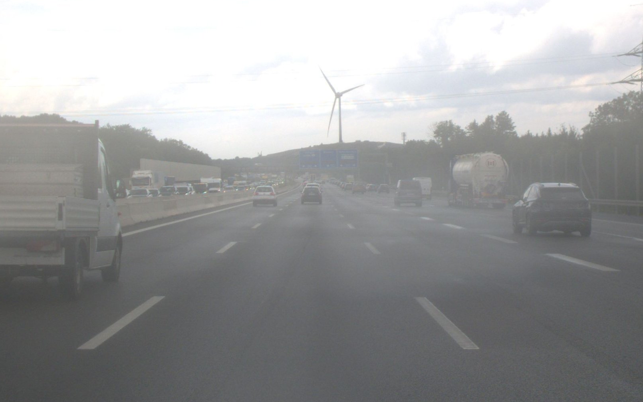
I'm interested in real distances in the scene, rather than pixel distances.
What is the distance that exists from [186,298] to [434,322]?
13.5 feet

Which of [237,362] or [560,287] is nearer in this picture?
[237,362]

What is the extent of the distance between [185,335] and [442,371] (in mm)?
3853

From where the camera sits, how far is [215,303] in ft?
56.4

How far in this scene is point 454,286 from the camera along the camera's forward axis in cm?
2003

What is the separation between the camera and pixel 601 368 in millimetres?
11169

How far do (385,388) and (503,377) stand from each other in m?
1.14

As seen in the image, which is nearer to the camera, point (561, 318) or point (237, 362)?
point (237, 362)

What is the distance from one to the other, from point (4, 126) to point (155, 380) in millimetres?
7711

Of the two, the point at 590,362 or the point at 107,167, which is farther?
the point at 107,167

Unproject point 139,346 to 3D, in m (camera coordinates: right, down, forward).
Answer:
(-1.66, 1.32, 12.50)

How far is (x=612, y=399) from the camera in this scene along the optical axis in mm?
9405

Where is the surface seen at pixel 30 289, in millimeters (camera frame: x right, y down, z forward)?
(-3192, 969, 15059)

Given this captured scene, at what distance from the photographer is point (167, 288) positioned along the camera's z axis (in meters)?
19.5

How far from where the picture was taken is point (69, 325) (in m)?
14.3

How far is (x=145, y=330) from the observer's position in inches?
547

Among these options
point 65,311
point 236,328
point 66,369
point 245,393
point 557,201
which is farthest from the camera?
point 557,201

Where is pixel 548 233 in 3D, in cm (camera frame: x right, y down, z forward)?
(651, 94, 3917)

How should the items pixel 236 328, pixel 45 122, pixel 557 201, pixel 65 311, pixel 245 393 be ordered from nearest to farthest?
pixel 245 393, pixel 236 328, pixel 65 311, pixel 45 122, pixel 557 201

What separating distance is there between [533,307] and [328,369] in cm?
592

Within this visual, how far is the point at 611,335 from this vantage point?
1349cm

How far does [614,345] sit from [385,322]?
301 centimetres

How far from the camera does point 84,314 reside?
15335mm
